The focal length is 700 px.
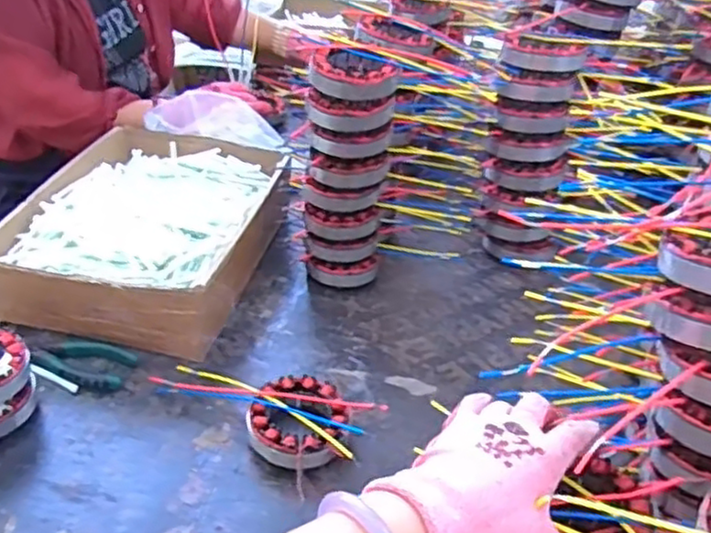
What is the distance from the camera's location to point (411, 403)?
2.143ft

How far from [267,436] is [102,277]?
22.6cm

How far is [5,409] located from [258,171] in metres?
0.423

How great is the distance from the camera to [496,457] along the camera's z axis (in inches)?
15.98

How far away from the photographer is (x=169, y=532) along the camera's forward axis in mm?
523

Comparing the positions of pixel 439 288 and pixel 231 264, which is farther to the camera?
pixel 439 288

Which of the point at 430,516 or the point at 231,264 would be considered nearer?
the point at 430,516

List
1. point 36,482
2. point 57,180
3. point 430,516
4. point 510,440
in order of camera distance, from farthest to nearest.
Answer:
point 57,180
point 36,482
point 510,440
point 430,516

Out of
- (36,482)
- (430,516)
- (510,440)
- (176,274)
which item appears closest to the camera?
(430,516)

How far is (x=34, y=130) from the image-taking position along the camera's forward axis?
3.398ft

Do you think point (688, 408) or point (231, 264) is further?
point (231, 264)

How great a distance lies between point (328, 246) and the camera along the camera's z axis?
29.39 inches

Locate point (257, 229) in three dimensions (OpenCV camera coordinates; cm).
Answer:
(-10.6, -4.0, 74.2)

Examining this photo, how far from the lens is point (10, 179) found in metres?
1.148

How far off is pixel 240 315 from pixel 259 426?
18.7cm

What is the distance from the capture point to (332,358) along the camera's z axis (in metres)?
0.689

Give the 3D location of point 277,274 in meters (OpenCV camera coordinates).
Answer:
(-0.094, 0.009, 0.819)

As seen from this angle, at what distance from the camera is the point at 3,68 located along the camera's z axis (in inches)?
37.81

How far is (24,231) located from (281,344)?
291mm

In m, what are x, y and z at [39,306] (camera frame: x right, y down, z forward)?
(-0.310, 0.039, 0.662)

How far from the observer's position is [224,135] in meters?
0.889

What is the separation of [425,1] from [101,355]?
0.673 m
